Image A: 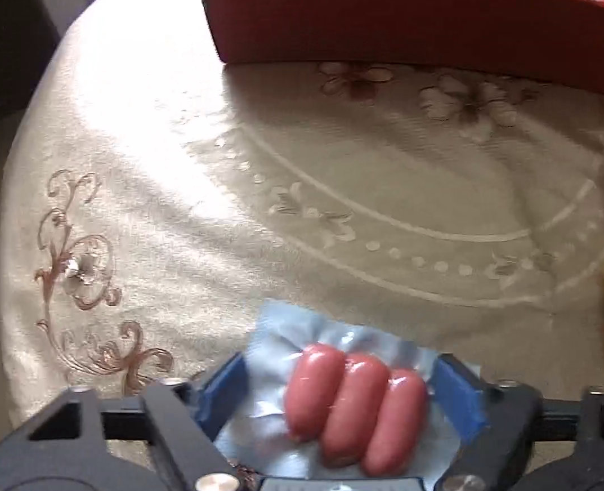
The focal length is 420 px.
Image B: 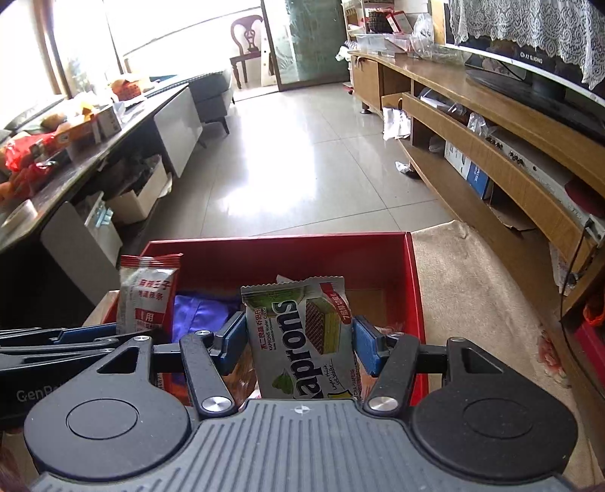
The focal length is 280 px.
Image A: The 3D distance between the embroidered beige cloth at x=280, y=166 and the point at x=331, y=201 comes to 3.1 cm.
